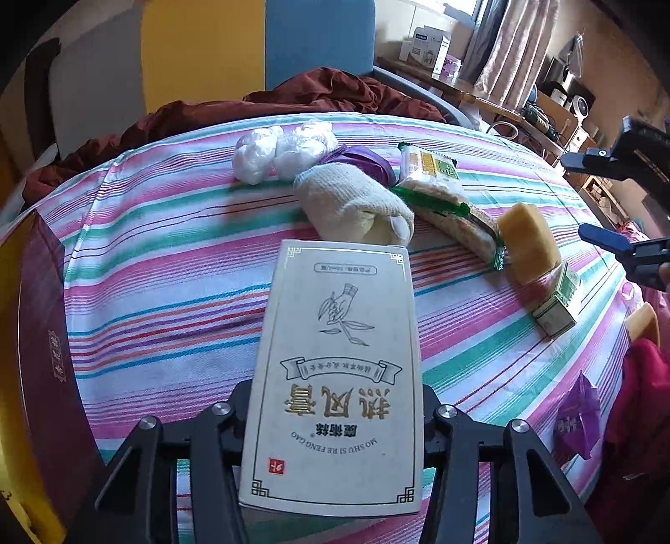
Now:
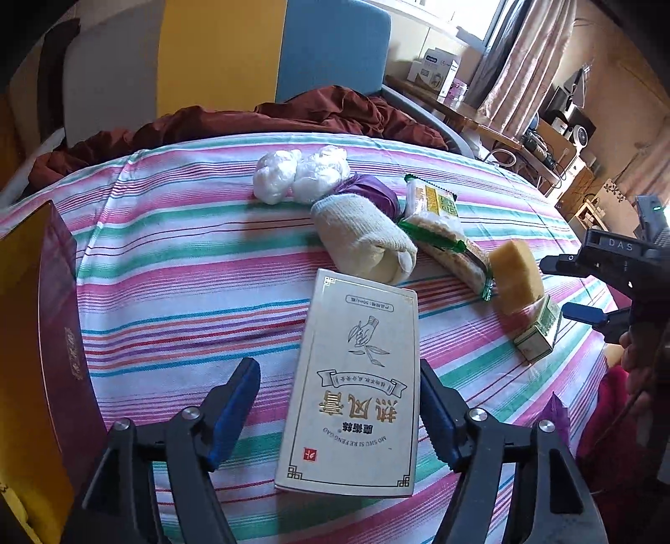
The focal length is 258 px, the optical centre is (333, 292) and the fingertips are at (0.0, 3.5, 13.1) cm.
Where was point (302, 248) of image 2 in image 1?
[286, 225]
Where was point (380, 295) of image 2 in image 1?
[359, 257]
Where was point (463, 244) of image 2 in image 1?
[466, 207]
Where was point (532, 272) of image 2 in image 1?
[546, 236]
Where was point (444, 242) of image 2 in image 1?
[445, 205]
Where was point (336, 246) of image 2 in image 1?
[320, 217]
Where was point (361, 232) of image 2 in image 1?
[346, 199]
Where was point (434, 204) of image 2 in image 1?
[431, 168]
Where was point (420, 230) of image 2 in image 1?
[416, 195]
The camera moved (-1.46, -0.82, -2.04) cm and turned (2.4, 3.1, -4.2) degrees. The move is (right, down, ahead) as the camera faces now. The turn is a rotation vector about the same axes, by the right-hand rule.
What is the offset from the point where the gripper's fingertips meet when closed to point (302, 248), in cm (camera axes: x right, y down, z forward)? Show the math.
Match in image 1: (286, 225)
Lens distortion: small
With the camera's turn undone = (286, 225) rotated by (-2.4, -3.1, 4.2) degrees = (277, 232)
Parallax in x = 277 − 302 = -25 px
Pixels from centre = 277 − 333 = -56 px
Depth = (focal length × move right − pixels from centre × move ahead) / parallax = (258 × (-1.46) − (-56) × (-2.04)) / (-25) = (-376.68 − 114.24) / (-25) = -490.92 / (-25) = 19.6 cm
Right of the camera = (x − centre x) × depth / focal length = (302 − 333) × 19.6 / 258 = -2.4 cm
Down from the camera = (y − centre y) × depth / focal length = (248 − 292) × 19.6 / 258 = -3.3 cm
From the fingertips = (right, down, depth) − fingertips = (-2.4, -3.3, 19.6) − (0.0, 3.5, 13.1) = (-2.4, -6.8, 6.5) cm
Between the fingers? no
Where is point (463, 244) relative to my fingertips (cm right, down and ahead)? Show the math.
Match in image 1: (466, 207)
Lens distortion: too large to triangulate
Depth by eye ≈ 18.0 cm
Right of the camera ≈ 10.1 cm
Down from the camera ≈ -3.7 cm
From the fingertips = (right, down, depth) − fingertips = (10.1, -3.7, 18.0) − (0.0, 3.5, 13.1) = (10.1, -7.2, 4.9) cm
Between the fingers? no
